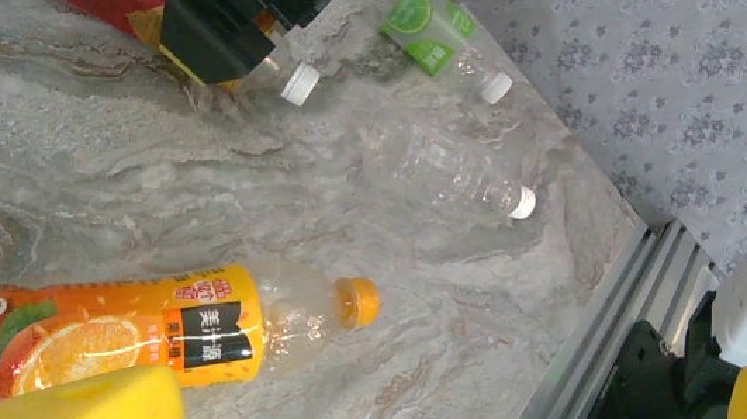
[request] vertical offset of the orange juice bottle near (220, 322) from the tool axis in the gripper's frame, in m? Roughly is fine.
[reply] 0.10 m down
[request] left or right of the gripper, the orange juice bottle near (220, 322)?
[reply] left
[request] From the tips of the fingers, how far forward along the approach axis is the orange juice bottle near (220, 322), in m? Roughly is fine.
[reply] around 0.14 m
